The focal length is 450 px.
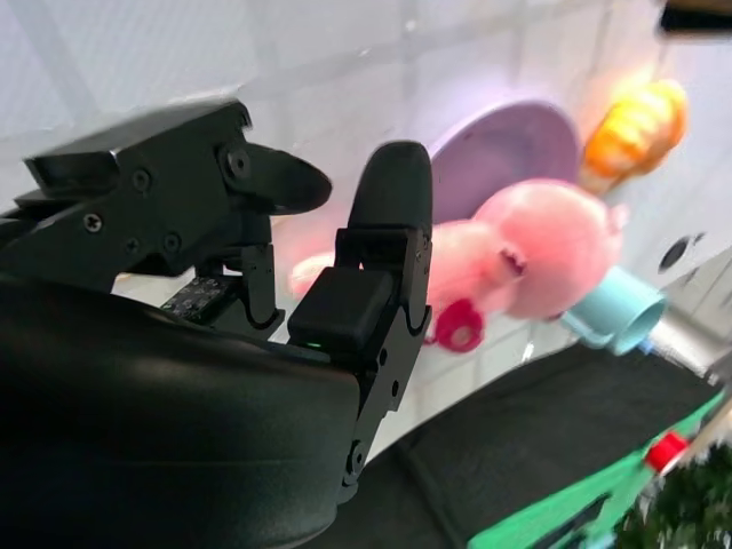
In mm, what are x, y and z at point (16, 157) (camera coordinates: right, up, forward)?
(-159, 54, 200)

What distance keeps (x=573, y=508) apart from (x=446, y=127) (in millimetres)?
890

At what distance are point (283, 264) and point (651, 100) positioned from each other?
0.322m

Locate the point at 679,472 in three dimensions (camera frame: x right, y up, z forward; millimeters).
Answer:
(1818, -1143, 2607)

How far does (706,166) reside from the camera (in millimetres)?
557

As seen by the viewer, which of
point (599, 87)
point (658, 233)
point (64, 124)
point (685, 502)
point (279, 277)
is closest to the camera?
point (64, 124)

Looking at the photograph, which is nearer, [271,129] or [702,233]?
[271,129]

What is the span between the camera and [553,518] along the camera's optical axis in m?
0.875

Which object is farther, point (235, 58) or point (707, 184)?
point (707, 184)

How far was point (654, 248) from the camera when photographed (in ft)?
1.968

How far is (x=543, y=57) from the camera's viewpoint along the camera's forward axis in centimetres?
33.7

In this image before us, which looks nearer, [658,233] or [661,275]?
[658,233]

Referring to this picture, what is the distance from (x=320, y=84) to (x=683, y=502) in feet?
10.792

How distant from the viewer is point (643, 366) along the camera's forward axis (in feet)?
3.211

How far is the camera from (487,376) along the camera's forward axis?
58.4 cm

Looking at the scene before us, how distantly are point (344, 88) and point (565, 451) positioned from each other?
32.98 inches

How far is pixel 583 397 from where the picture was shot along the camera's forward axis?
3.076 ft

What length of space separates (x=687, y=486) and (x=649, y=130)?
9.994 ft

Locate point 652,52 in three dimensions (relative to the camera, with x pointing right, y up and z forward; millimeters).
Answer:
(255, 204, 401)

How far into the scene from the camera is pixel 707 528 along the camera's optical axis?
249.3 centimetres

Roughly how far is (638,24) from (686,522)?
315.0cm

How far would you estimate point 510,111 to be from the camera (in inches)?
12.65

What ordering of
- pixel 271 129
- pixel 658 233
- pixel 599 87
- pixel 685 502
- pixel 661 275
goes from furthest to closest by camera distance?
pixel 685 502 → pixel 661 275 → pixel 658 233 → pixel 599 87 → pixel 271 129
